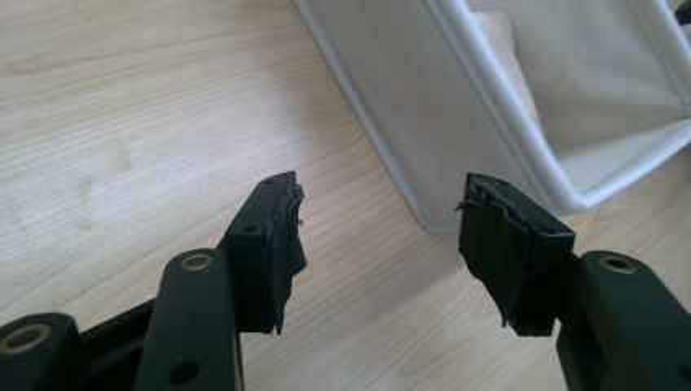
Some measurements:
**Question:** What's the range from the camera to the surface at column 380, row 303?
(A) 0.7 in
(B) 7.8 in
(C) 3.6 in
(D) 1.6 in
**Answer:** B

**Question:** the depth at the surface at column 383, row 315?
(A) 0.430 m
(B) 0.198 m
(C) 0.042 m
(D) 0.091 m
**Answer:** B

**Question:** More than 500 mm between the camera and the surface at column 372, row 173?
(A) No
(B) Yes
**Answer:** A

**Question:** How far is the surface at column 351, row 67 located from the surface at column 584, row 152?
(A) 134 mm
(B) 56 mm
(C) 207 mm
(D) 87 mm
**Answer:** A

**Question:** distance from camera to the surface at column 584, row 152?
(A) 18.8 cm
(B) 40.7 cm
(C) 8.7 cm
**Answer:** A

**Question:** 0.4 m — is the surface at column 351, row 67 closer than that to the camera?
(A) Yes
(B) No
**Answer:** A

